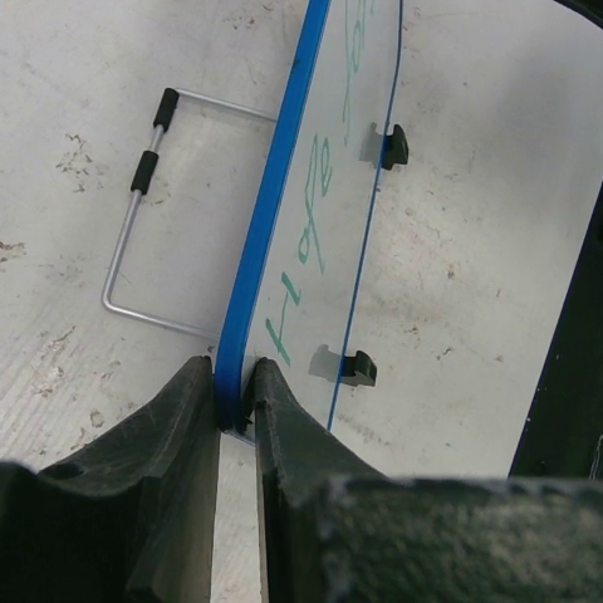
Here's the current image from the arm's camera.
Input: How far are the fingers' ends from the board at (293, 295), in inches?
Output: approx. 1.2 in
